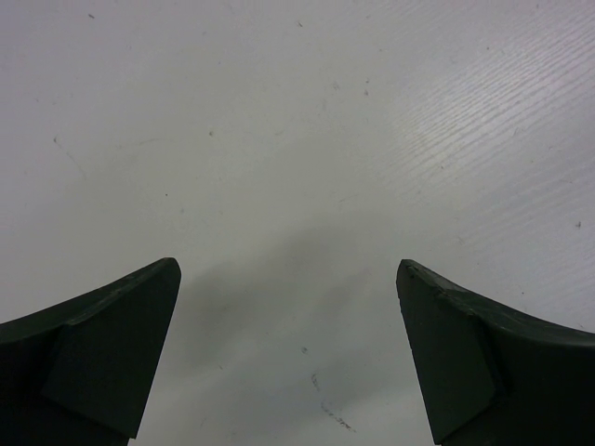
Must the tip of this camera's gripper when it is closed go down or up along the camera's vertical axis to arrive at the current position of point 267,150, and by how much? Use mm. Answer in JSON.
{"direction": "up", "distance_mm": 65}

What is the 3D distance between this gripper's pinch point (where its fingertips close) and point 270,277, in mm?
86

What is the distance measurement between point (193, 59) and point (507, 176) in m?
0.202

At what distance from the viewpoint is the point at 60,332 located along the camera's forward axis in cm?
7.9

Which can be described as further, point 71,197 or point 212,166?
point 71,197

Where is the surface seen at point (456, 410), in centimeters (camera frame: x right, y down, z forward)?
(4.1, 4.8, 9.4)

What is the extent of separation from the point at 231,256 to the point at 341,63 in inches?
5.39

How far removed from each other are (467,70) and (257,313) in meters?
0.190

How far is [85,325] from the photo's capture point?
87mm

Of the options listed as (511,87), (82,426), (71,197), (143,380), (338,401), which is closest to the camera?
(82,426)

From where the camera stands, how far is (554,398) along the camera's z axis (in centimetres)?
6.0

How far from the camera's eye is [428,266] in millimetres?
211

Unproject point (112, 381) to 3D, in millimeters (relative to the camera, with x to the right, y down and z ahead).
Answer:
(-52, 42, 99)

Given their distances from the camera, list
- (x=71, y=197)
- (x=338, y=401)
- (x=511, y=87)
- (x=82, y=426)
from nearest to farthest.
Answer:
(x=82, y=426), (x=511, y=87), (x=338, y=401), (x=71, y=197)

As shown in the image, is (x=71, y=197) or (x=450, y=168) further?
(x=71, y=197)

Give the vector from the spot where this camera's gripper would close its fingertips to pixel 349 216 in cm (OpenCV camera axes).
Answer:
(3.5, -2.3, 7.0)

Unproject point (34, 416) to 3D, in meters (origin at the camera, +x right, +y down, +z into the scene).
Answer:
(-0.053, 0.038, 0.072)

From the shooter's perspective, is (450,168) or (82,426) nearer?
(82,426)

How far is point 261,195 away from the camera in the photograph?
0.230 m

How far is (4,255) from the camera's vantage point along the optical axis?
28.0 centimetres

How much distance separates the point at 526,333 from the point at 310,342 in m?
0.173

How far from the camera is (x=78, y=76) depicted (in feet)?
0.828

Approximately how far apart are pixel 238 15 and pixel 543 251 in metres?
0.226

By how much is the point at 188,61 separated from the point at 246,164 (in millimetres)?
78

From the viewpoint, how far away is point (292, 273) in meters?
0.230

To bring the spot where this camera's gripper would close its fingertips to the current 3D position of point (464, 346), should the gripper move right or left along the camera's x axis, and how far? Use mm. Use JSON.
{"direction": "right", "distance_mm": 47}

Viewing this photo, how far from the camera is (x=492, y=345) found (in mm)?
76
